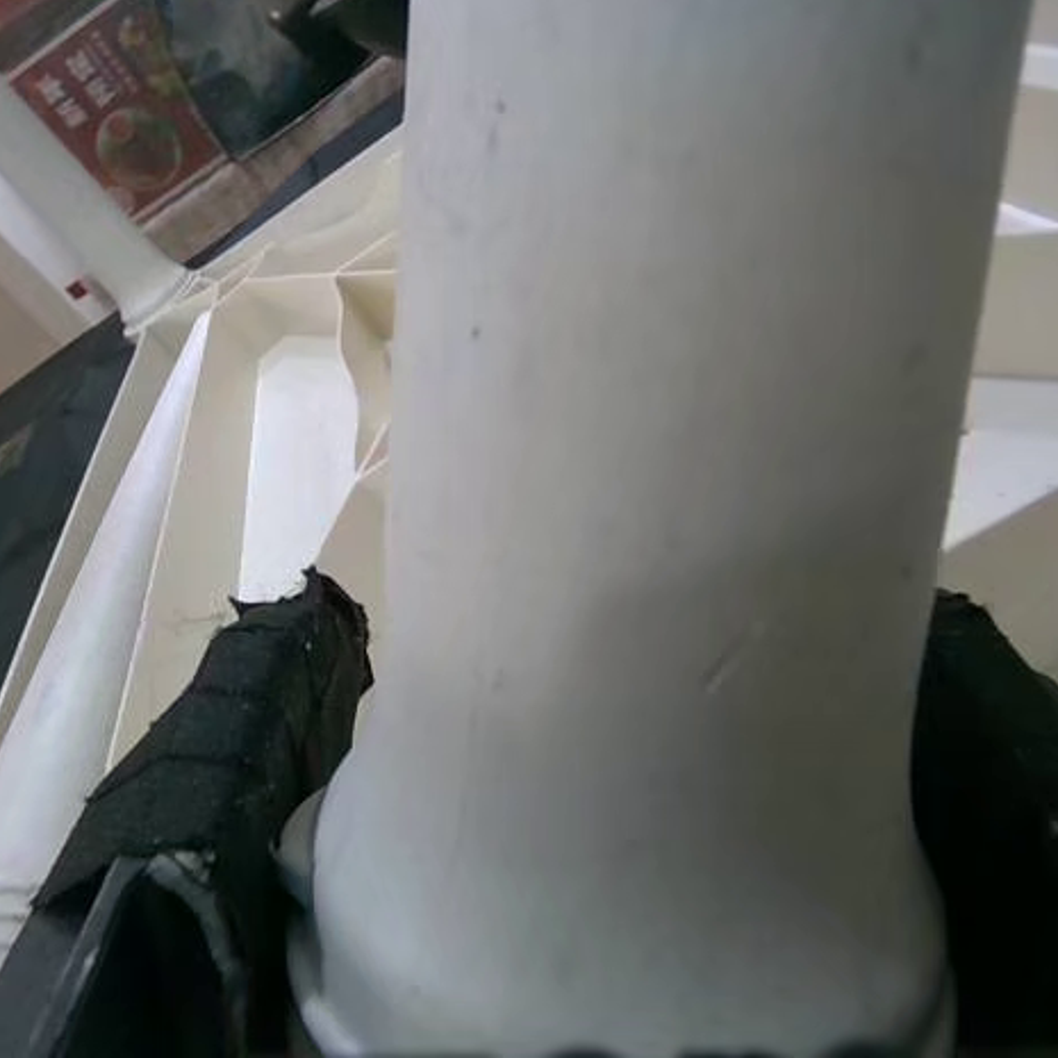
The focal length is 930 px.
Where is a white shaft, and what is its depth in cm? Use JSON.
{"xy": [701, 192], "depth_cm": 5.0}
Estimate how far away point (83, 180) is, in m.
0.483
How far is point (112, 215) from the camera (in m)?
0.494
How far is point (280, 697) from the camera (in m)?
0.074
